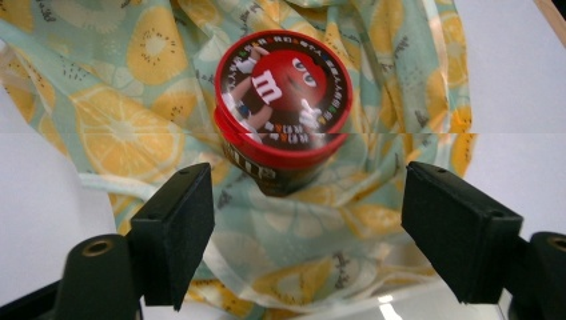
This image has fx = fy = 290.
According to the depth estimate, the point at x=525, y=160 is twenty-three centimetres from the camera.
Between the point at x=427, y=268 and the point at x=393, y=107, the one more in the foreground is the point at x=427, y=268.
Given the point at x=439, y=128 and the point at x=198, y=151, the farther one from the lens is the point at x=439, y=128.
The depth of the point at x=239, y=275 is thirteen centimetres.
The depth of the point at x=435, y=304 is eighteen centimetres.
